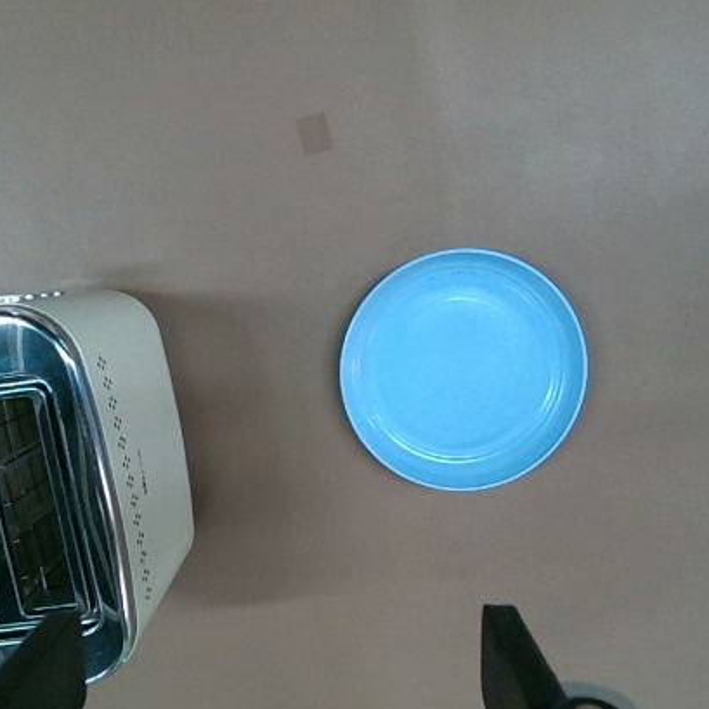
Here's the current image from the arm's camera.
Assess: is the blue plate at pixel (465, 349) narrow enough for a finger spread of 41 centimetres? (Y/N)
Y
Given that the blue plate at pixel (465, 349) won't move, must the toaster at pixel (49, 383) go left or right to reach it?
Right
